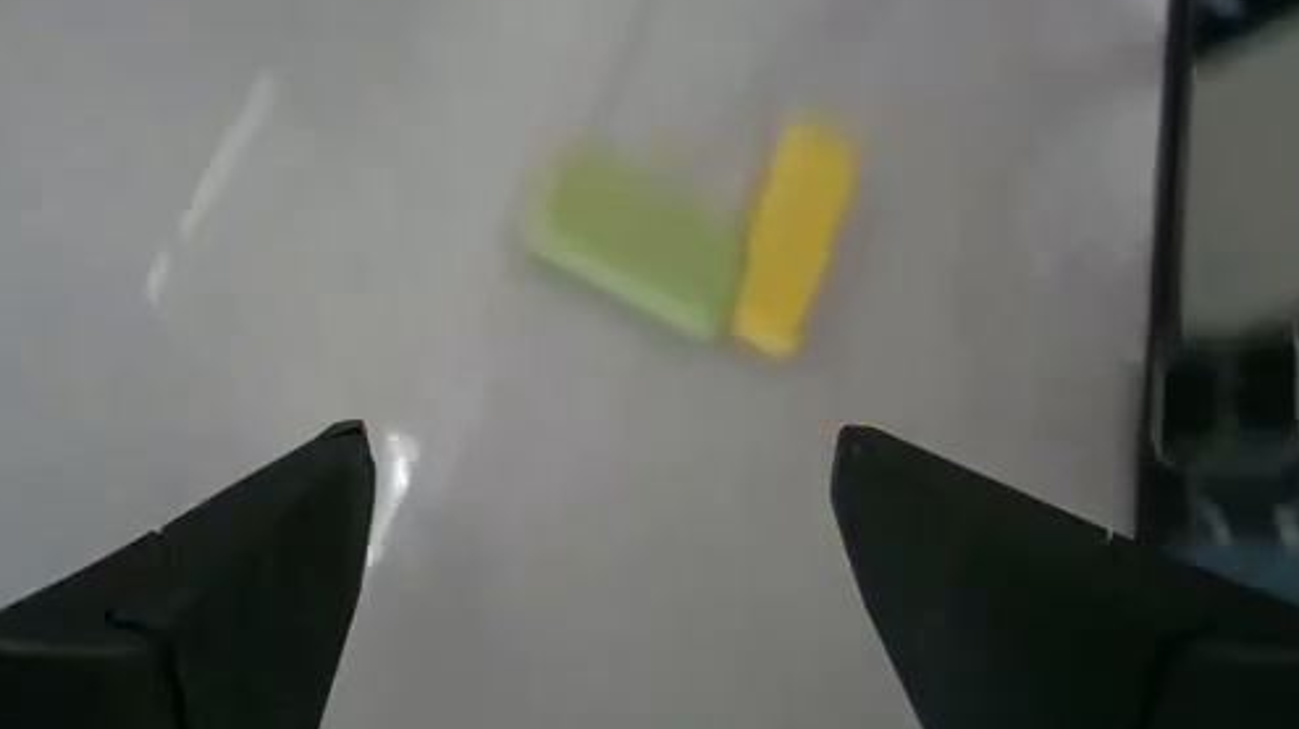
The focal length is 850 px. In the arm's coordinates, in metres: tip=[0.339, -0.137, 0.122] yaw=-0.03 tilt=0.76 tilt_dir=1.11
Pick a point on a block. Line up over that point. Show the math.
Block: pixel (791, 229)
Going straight down, the gripper lands at: (397, 530)
Error right in the picture ≈ 0.118 m
Error up in the picture ≈ 0.097 m
Picture right, in the arm's axes = (cos(yaw), sin(yaw)) = (cos(-0.03), sin(-0.03)) = (1.000, -0.030)
Picture up, in the arm's axes = (-sin(yaw), cos(yaw)) = (0.030, 1.000)
Move = error right × picture right + error up × picture up = 0.118 × (1.000, -0.030) + 0.097 × (0.030, 1.000) = (0.121, 0.093) m
New position = tip + move = (0.339, -0.137) + (0.121, 0.093) = (0.460, -0.044) m
Distance to move = √(0.121² + 0.093²) = 0.153 m
Lined up before moving (within 0.02 m)? 0.153 ≥ 0.02, so no
